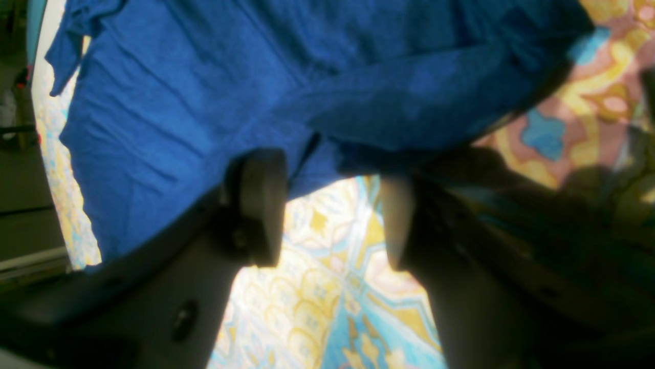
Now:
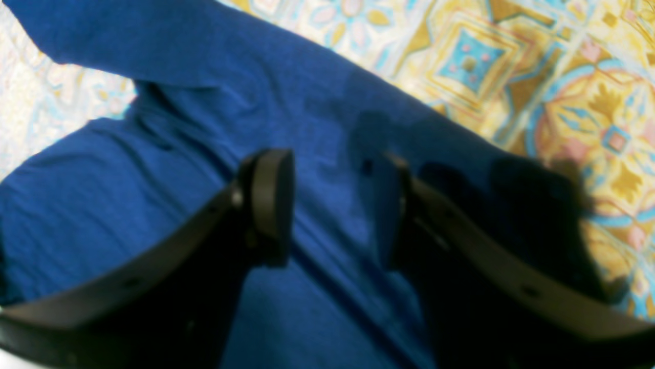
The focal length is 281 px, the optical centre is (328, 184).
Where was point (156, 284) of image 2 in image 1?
on the gripper
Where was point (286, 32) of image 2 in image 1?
out of view
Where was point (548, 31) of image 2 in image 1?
out of view
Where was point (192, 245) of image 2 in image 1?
on the gripper
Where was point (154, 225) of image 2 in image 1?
hidden
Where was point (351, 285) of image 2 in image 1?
hidden
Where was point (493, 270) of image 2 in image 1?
on the gripper
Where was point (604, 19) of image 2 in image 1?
out of view
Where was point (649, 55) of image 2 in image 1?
out of view
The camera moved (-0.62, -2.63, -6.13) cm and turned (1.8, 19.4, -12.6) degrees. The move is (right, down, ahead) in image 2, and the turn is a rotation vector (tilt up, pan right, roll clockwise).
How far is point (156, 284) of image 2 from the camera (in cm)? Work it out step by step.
In image 1: it moves with the camera, so can't triangulate
Estimated depth ≈ 5.6 cm
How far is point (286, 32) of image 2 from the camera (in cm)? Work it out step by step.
In image 1: out of view, so can't triangulate
Estimated depth ≈ 21.5 cm
